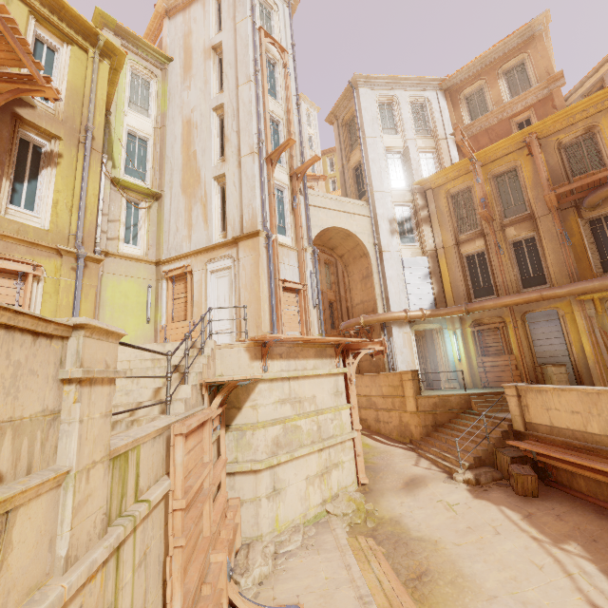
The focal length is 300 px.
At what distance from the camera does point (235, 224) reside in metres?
13.1

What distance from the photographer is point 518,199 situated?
15828 mm

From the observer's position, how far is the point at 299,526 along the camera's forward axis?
8039mm

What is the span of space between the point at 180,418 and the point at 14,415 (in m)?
3.04

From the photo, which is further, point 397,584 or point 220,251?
point 220,251

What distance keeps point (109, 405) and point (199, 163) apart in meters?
14.7

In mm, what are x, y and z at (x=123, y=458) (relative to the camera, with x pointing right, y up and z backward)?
(-1759, -1501, -2955)

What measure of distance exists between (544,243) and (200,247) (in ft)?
53.0

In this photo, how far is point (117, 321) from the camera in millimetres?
12633

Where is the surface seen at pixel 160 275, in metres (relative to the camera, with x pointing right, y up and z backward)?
(-6.66, 1.34, -14.06)

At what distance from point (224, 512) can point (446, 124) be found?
23986 millimetres

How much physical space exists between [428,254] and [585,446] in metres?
11.9

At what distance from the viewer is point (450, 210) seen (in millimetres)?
17859

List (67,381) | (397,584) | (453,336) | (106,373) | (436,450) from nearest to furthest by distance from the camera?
(67,381) → (106,373) → (397,584) → (436,450) → (453,336)

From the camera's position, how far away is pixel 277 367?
29.3ft

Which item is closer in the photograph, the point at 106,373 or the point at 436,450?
the point at 106,373

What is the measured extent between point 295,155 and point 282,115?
2318mm

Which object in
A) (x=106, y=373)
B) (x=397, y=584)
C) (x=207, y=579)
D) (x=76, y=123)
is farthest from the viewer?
(x=76, y=123)

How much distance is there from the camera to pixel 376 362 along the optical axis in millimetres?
16984

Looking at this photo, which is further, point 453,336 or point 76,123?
point 453,336

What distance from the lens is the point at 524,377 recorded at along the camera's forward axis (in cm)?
1425

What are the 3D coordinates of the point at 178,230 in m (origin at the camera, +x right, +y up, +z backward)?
(-6.01, 3.52, -14.52)

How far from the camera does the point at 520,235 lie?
1543cm
